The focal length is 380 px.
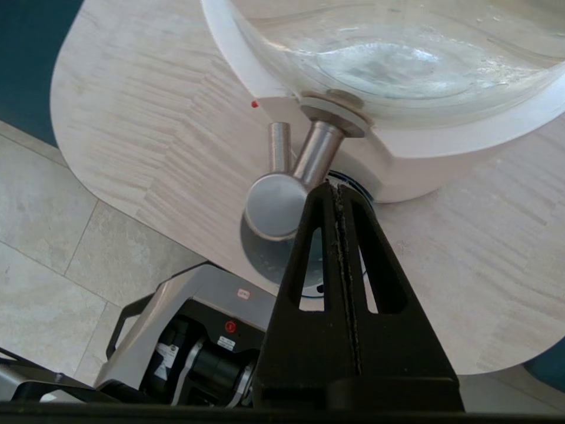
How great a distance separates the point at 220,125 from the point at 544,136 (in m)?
0.328

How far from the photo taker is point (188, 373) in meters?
0.959

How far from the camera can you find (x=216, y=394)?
941mm

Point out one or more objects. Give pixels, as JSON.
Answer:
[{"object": "tap", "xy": [280, 201]}]

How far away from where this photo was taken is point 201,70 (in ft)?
1.373

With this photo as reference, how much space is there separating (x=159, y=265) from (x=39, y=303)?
47.9cm

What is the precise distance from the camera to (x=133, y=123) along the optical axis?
0.431 metres

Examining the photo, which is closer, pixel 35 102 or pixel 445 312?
pixel 445 312

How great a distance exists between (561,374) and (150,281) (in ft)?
3.590

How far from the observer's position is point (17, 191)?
1.374m

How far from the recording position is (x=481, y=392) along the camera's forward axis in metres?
0.986

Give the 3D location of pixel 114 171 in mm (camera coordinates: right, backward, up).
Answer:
(-190, -432, 45)

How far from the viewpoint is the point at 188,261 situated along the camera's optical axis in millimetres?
1200

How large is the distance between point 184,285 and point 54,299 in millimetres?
657

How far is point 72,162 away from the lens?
44.3 centimetres

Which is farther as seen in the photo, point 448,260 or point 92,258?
point 92,258

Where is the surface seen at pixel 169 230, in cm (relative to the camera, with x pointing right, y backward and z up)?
(-12.5, -42.0, -2.0)

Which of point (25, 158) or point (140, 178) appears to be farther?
point (25, 158)
